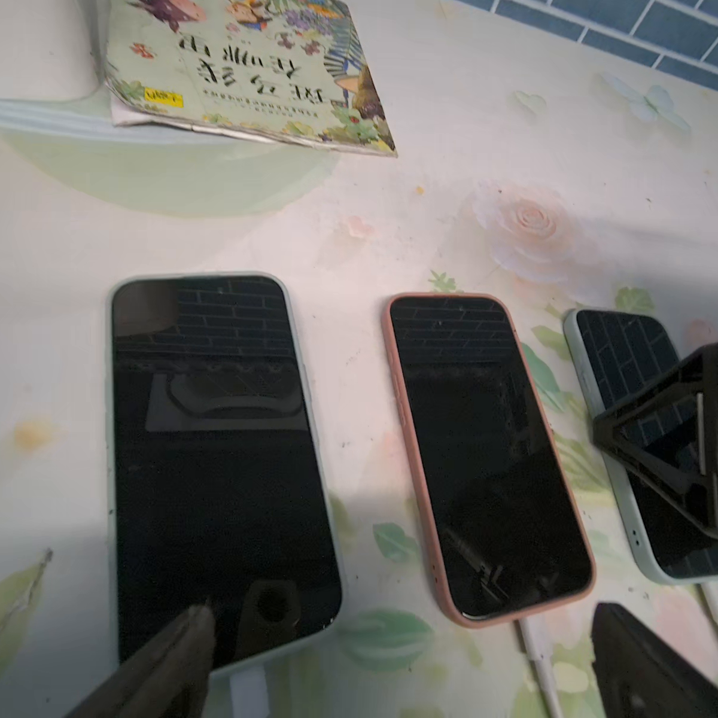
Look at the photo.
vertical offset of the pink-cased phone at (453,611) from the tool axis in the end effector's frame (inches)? Move the gripper 2.1 inches down.
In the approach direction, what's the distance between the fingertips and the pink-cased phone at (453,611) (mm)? 38 millimetres more.
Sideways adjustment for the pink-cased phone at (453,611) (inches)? Just about 0.8 inches right.
